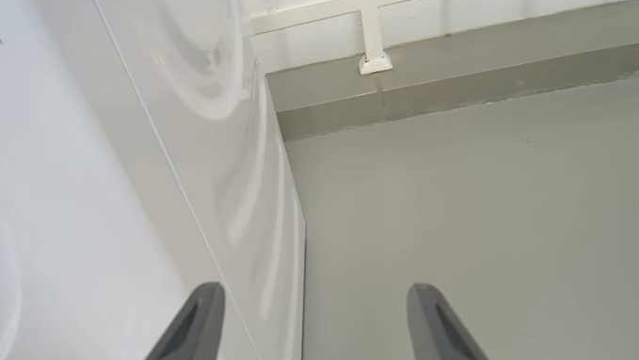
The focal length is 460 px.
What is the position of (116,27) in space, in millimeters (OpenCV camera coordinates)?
(-100, -74, 228)

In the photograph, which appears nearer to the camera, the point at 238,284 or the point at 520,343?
the point at 238,284

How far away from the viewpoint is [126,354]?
11.22 inches

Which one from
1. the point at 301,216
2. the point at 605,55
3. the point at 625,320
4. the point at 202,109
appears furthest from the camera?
the point at 605,55

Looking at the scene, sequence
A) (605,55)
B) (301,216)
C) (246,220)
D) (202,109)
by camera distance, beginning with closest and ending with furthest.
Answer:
1. (202,109)
2. (246,220)
3. (301,216)
4. (605,55)

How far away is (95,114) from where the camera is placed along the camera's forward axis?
0.655 feet

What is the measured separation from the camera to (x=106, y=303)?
259 mm

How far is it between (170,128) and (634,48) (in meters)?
1.034

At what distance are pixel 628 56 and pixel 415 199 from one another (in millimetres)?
578

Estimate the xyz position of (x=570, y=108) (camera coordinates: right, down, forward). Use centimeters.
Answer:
(50.1, -13.9, 94.9)

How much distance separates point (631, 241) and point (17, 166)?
0.690 metres

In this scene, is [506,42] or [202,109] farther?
[506,42]

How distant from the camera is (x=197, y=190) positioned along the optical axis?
0.297m

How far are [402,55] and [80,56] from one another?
0.975 metres

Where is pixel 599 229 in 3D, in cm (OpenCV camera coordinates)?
(38.9, 7.0, 64.6)

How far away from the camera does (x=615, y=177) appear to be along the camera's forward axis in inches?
28.99

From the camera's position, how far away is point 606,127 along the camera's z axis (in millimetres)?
861

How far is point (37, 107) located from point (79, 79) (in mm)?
22

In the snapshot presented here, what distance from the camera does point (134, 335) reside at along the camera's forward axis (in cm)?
27.4

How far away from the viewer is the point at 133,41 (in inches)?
9.60

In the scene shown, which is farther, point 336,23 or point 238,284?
point 336,23

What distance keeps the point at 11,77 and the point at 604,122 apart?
0.956 meters

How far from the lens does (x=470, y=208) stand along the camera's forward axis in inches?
29.26
